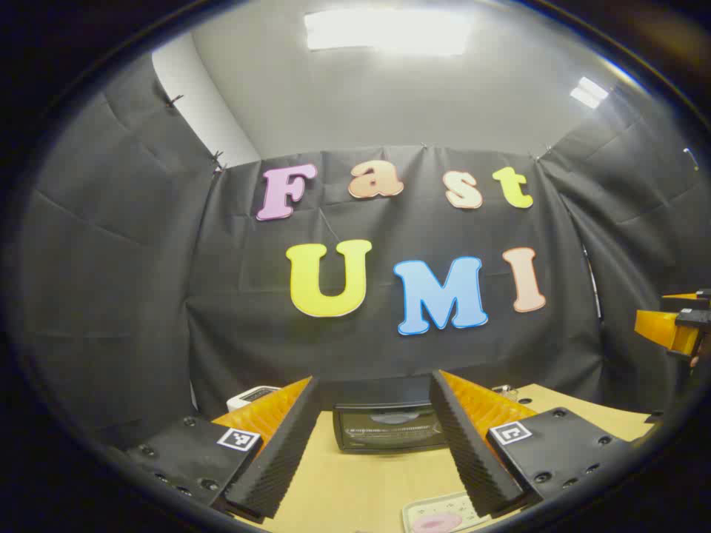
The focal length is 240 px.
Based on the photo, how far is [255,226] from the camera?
110.7 cm

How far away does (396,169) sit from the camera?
1.198 meters

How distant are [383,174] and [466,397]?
1.258 metres

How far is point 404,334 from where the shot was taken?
857mm

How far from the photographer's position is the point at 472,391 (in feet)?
0.346

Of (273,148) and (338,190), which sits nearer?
(338,190)

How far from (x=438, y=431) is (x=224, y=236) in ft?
4.161

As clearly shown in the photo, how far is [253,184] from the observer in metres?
1.241

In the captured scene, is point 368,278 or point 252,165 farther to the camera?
point 252,165

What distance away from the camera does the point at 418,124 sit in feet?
6.179

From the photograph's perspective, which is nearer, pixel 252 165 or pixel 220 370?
pixel 220 370

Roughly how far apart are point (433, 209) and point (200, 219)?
1245mm

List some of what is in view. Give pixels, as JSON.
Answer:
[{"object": "wooden table", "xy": [352, 488]}]

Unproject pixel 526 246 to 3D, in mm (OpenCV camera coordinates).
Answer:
(838, -119, 942)

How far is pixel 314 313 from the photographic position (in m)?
0.899

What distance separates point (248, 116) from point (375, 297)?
2456 mm

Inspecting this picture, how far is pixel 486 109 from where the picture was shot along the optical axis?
58.50 inches

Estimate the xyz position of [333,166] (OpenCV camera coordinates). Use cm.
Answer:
(-13.1, -65.0, 125.3)
